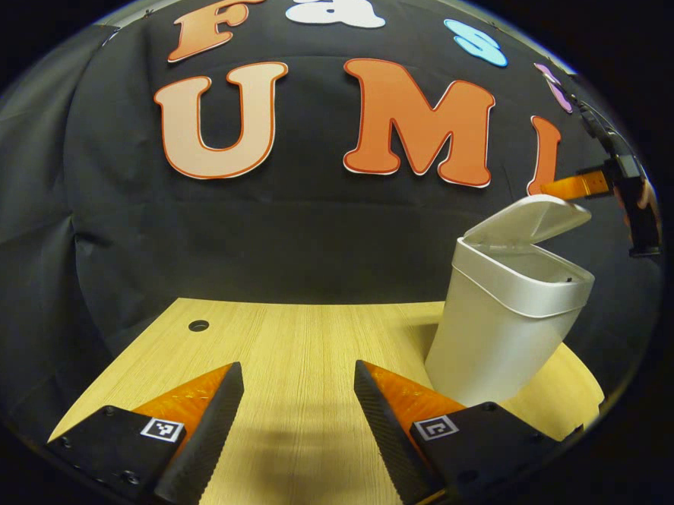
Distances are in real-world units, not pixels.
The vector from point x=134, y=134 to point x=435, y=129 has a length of 666 mm.
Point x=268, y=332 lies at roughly 513 mm from the camera.
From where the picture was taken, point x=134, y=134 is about 348 mm away.
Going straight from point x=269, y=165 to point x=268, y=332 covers 411 mm.
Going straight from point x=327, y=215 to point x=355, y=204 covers 62 mm.
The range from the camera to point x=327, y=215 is 501 mm.
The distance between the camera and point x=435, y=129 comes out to 415 mm.
